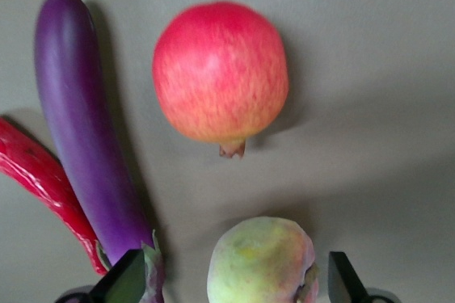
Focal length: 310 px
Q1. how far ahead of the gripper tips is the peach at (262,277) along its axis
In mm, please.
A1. 11 millimeters

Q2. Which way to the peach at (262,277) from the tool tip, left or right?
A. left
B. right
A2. B

